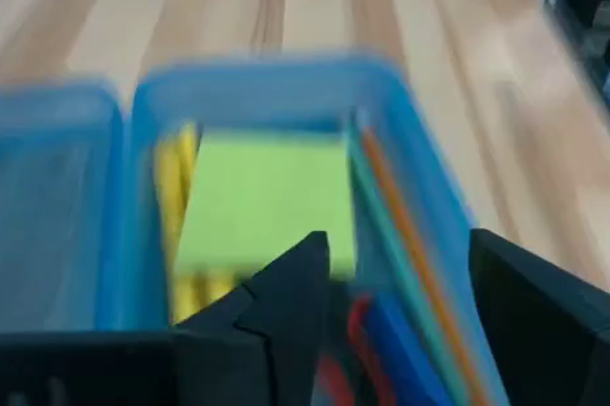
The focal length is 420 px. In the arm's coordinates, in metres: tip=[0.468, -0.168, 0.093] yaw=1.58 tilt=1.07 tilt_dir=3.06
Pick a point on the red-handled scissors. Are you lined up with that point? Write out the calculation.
Red-handled scissors: pixel (354, 321)
Going straight down, the gripper lands at: (353, 350)
Offset right in the picture ≈ 0.000 m
Offset up in the picture ≈ 0.012 m
Picture right, in the arm's axes = (cos(yaw), sin(yaw)) = (cos(1.58), sin(1.58)) = (-0.009, 1.000)
Picture up, in the arm's axes = (-sin(yaw), cos(yaw)) = (-1.000, -0.009)
Move = offset right * picture right + offset up * picture up = 0.000 * (-0.009, 1.000) + 0.012 * (-1.000, -0.009) = (-0.012, 0.000) m
Goal = tip + move = (0.468, -0.168) + (-0.012, 0.000) = (0.456, -0.168) m
Length of the move = sqrt((-0.012)^2 + 0.000^2) = 0.012 m
Lined up (within 0.02 m)? 0.012 < 0.02, so yes
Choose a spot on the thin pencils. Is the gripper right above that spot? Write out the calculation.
Thin pencils: pixel (387, 219)
Going straight down, the gripper lands at: (353, 350)
Offset right in the picture ≈ 0.017 m
Offset up in the picture ≈ 0.066 m
Picture right, in the arm's axes = (cos(yaw), sin(yaw)) = (cos(1.58), sin(1.58)) = (-0.009, 1.000)
Picture up, in the arm's axes = (-sin(yaw), cos(yaw)) = (-1.000, -0.009)
Move = offset right * picture right + offset up * picture up = 0.017 * (-0.009, 1.000) + 0.066 * (-1.000, -0.009) = (-0.066, 0.016) m
Goal = tip + move = (0.468, -0.168) + (-0.066, 0.016) = (0.402, -0.152) m
Length of the move = sqrt((-0.066)^2 + 0.016^2) = 0.068 m
Lined up (within 0.02 m)? 0.068 >= 0.02, so no
